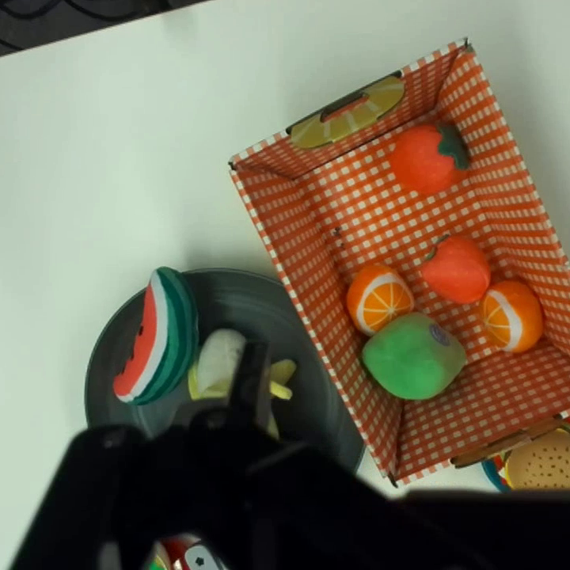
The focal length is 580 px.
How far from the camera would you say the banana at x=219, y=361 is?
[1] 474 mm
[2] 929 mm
[1] 474 mm
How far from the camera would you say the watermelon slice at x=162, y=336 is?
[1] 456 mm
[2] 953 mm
[1] 456 mm
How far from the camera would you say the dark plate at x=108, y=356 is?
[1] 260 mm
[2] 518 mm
[2] 518 mm
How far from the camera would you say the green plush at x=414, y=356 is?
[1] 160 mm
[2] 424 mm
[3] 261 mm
[2] 424 mm
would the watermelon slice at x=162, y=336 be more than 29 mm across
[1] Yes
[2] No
[1] Yes
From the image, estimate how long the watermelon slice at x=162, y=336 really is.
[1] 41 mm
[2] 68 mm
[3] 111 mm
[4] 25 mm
[3] 111 mm
